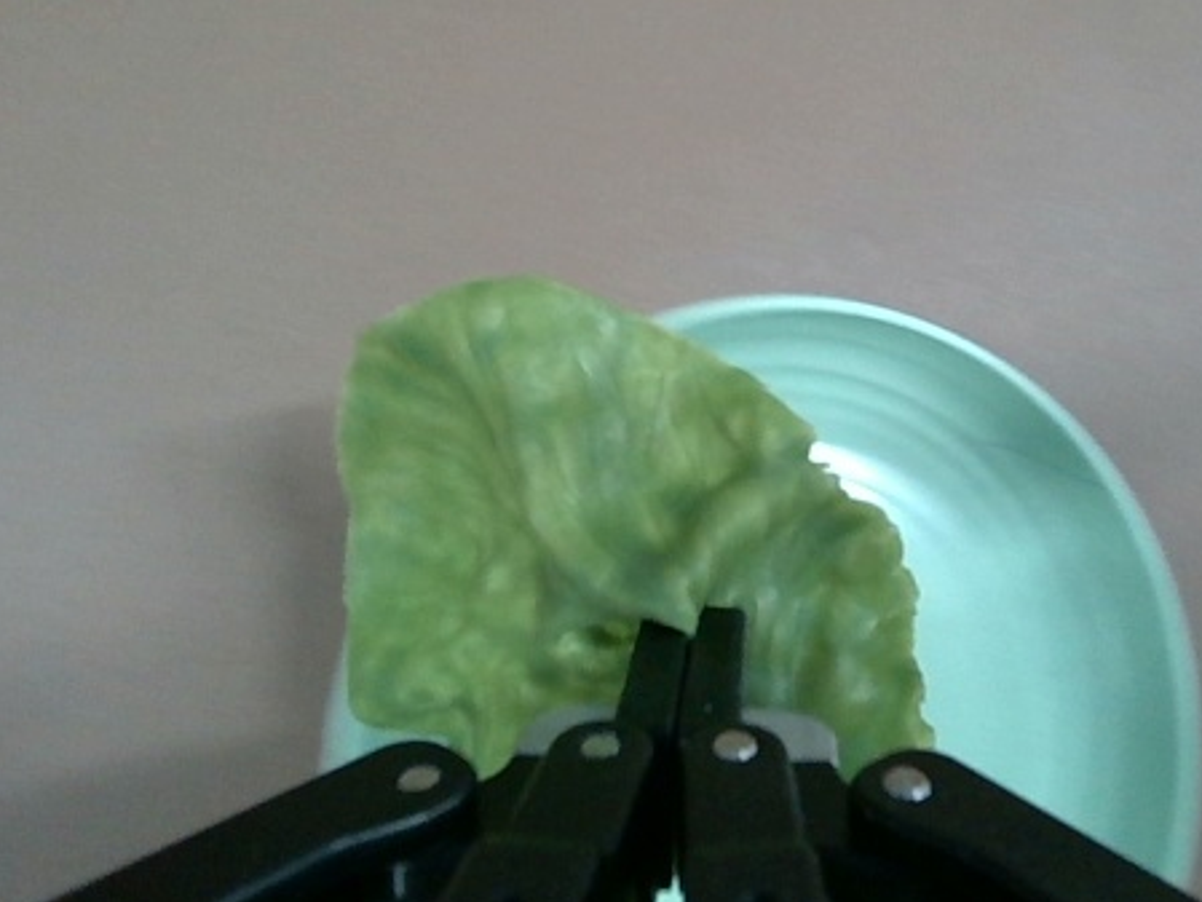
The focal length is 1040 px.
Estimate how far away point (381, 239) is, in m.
0.238
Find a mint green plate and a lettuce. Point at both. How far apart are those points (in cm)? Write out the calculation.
Mint green plate: at (1072, 563), depth ≈ 25.9 cm
Lettuce: at (566, 515), depth ≈ 15.4 cm
Difference in the image plane ≈ 11.2 cm
Depth difference = 25.9 - 15.4 = 10.5 cm
Straight-line distance = √(difference in the image plane² + depth difference²) = √(11.2² + 10.5²) = 15.4 cm
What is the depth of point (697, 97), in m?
0.269
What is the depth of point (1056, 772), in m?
0.246
